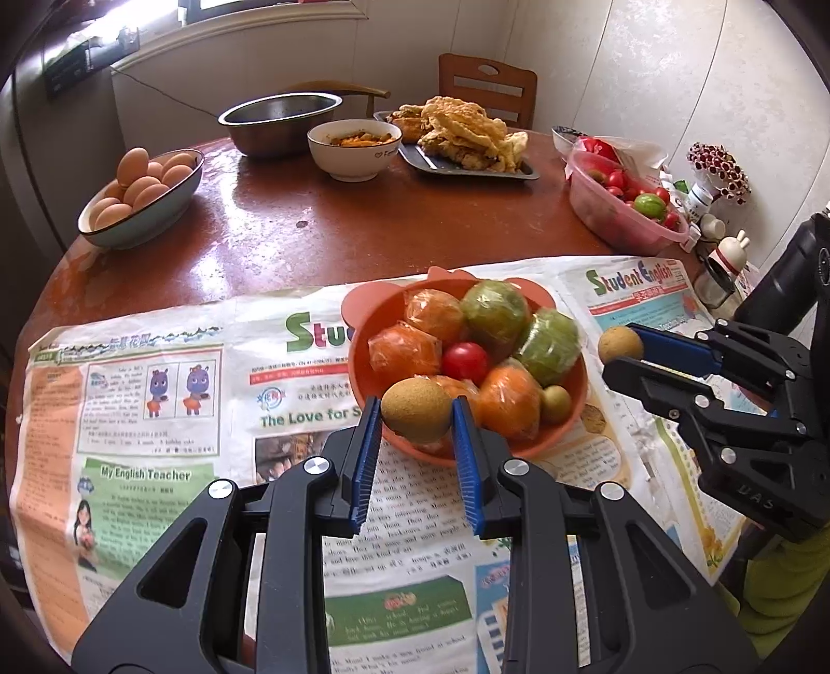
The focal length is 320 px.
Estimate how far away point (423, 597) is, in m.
0.13
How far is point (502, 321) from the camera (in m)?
0.19
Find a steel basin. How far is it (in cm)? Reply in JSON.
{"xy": [280, 122], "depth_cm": 31.1}
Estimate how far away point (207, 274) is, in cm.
23.9
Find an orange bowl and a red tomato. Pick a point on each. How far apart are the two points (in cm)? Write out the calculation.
Orange bowl: at (363, 363), depth ≈ 18.3 cm
Red tomato: at (466, 361), depth ≈ 18.6 cm
Difference in the image plane ≈ 5.9 cm
Depth difference = 18.6 − 18.3 = 0.3 cm
Total distance = √(difference in the image plane² + depth difference²) = √(5.9² + 0.3²) = 5.9 cm
